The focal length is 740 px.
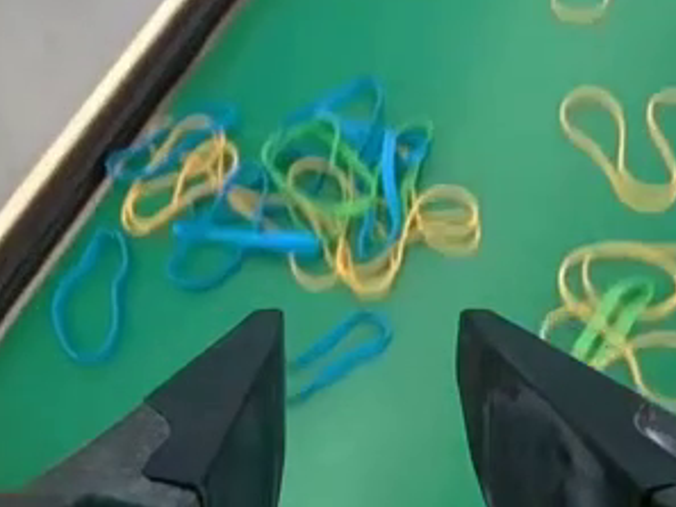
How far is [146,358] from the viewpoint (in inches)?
14.70

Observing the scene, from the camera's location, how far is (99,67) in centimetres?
152.8

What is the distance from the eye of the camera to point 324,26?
0.46 metres

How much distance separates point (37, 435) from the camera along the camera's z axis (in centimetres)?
36.0

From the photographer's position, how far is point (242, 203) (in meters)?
0.40

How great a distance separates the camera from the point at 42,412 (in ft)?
1.20

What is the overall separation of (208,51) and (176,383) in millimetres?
407

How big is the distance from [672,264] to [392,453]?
16.6cm

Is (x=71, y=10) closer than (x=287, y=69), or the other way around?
(x=287, y=69)

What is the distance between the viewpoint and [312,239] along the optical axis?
37.9 cm

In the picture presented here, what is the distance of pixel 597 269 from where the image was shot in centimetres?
37.5

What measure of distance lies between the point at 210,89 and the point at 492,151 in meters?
0.17

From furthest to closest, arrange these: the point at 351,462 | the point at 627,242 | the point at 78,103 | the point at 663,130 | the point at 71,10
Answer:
1. the point at 71,10
2. the point at 78,103
3. the point at 663,130
4. the point at 627,242
5. the point at 351,462

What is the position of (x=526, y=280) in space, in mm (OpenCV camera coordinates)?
(94, 13, 376)

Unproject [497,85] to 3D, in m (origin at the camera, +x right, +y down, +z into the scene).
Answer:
(0.091, -0.098, 0.427)

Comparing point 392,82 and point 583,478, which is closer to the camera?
point 583,478

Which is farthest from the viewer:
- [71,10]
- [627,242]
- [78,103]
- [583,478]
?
[71,10]

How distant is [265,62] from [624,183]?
219 millimetres

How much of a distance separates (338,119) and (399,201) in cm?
6.4

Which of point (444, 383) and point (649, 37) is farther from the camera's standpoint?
point (649, 37)

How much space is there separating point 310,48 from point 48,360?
0.777 ft

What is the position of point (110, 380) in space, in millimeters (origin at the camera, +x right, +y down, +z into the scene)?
(-115, 64, 369)

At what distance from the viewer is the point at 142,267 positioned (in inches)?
15.53
